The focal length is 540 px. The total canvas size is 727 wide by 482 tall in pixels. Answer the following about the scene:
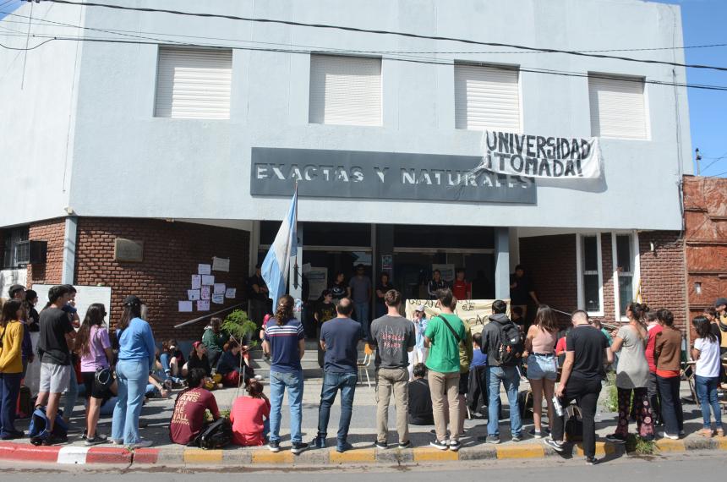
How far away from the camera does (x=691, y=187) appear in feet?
43.4

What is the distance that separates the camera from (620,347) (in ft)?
23.6

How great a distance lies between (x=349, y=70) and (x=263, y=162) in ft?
9.74

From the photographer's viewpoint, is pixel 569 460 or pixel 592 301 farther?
pixel 592 301

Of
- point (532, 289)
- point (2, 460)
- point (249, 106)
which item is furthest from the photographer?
point (532, 289)

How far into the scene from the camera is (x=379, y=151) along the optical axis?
471 inches

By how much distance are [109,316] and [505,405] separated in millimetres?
8192

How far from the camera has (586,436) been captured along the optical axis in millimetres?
6590

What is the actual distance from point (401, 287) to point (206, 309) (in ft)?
18.1

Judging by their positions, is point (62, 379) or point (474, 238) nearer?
point (62, 379)

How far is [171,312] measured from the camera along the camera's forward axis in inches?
469

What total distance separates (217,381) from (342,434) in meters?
4.50

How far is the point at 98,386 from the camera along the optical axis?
22.4 ft

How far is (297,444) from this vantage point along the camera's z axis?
6645mm

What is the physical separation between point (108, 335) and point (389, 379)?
394cm

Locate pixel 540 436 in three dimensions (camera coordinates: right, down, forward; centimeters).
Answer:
(246, 272, 744)

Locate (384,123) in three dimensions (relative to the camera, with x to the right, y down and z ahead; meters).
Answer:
(0.47, -2.67, 12.11)

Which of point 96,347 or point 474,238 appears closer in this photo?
point 96,347

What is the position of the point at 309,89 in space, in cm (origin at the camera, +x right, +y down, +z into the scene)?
(-121, -342, 1205)

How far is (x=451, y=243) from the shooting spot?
15.5 meters

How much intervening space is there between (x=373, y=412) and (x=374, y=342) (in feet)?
7.99

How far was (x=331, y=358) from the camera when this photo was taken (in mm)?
6797

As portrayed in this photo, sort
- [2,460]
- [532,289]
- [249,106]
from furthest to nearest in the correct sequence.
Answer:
1. [532,289]
2. [249,106]
3. [2,460]
